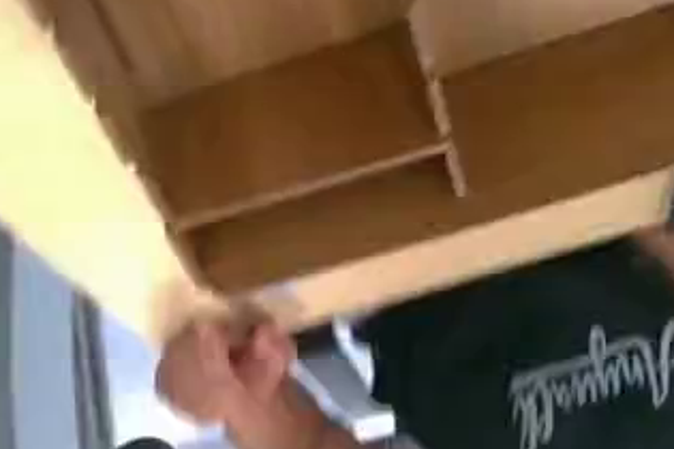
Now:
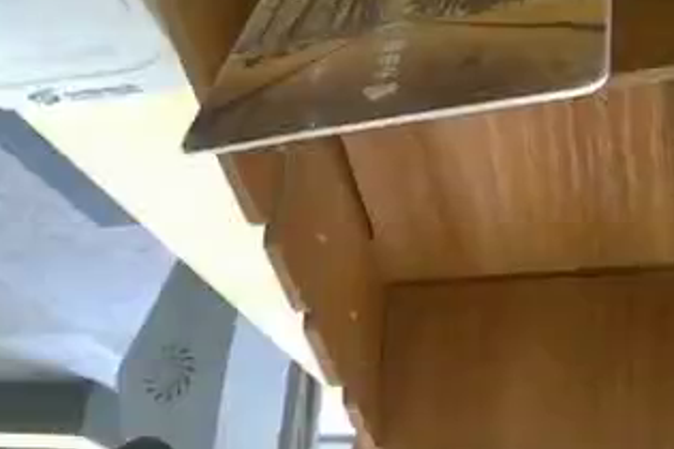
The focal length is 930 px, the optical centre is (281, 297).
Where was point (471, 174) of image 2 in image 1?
out of view
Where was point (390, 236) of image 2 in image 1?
[146, 65]
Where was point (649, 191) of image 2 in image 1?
out of view
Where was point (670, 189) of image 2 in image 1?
out of view
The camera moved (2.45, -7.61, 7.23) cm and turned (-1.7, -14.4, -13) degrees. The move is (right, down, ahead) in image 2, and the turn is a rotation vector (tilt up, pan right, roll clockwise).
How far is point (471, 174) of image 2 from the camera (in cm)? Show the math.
In image 1: out of view, so can't triangulate
Depth by eye ≈ 23.0 cm
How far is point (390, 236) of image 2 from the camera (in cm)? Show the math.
In image 1: (146, 65)
Lens distortion: small
Without the rotation = (146, 65) rotated by (1.7, 14.4, 13) degrees = (438, 37)
Shift in y = 37 - 236 = -199 px
Pixels from centre = 37 - 297 = -260 px
Depth = (focal length · move down - pixels from centre · move ahead) / shift = (930 · (-7.61) - (-260) · 7.23) / (-199) = (-7077.3 - (-1879.8)) / (-199) = -5197.5 / (-199) = 26.1 cm
